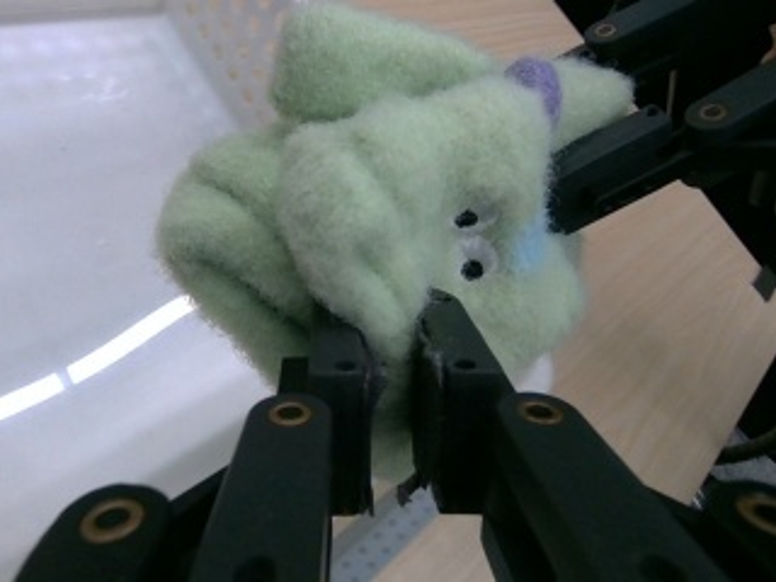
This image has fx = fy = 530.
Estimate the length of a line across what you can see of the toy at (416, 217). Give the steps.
Real span ≈ 7.2 cm
Endpoints: (275, 122), (572, 324)
Span in the image = √((572 − 275)² + (324 − 122)²) = 359 px
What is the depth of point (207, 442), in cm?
21.7
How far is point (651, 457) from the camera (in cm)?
32.7
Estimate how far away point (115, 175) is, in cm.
24.6
